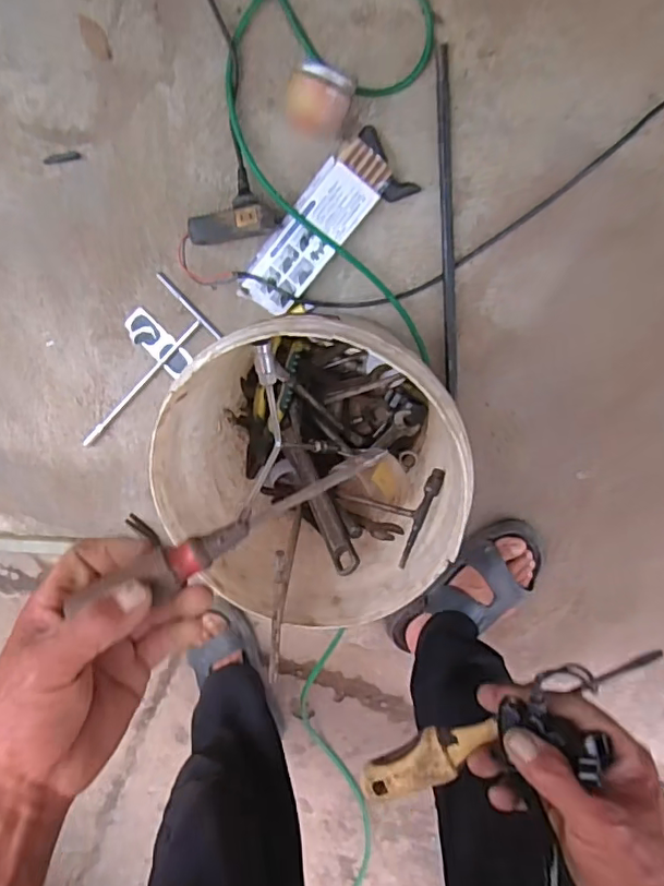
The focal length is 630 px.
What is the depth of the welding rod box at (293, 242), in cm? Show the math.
Endpoints: (375, 151), (253, 302)
Physical span ≈ 26.6 cm
Span in the image = √((375 − 253)² + (302 − 151)²) = 194 px
Distance = focal length × physical span / span in the image = 630 × 26.6 / 194 = 86.4 cm
